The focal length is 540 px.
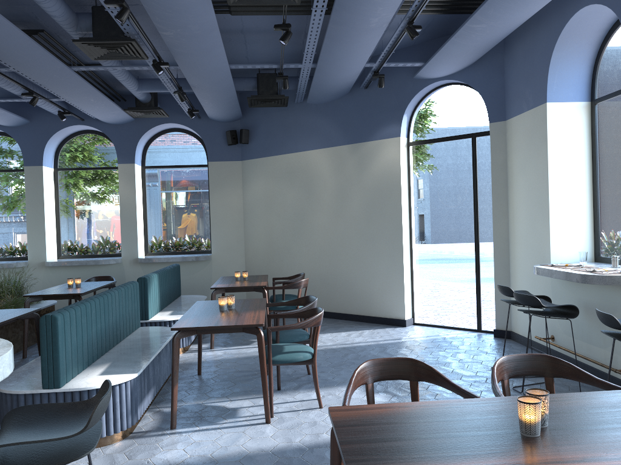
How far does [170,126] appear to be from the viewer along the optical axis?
9938mm

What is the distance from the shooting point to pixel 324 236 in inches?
335

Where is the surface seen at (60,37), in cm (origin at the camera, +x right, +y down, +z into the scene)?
(-307, -240, 661)

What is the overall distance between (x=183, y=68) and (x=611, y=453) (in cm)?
605

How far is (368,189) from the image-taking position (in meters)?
7.92

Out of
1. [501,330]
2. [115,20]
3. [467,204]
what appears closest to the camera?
[115,20]

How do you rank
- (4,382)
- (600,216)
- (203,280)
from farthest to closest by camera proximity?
(203,280)
(600,216)
(4,382)

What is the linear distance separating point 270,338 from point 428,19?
4.41 m

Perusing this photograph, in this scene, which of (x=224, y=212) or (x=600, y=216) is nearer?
(x=600, y=216)

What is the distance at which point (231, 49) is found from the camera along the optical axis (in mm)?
7280

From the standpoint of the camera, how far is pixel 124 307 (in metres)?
5.17

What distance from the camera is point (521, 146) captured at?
619 cm

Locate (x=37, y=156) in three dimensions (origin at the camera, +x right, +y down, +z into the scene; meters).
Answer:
(-4.81, -1.34, 9.46)

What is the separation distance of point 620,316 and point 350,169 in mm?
4451

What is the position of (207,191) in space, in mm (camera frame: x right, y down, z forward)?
(-1944, -774, 10170)

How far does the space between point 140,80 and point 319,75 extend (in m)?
2.88

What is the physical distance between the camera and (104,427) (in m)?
3.70

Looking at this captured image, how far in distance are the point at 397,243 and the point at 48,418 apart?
6.14 metres

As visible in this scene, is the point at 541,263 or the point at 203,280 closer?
the point at 541,263

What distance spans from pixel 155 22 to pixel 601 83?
4450mm

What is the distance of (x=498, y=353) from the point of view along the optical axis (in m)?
5.91

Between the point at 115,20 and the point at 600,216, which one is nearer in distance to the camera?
the point at 115,20

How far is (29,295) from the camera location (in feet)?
21.2
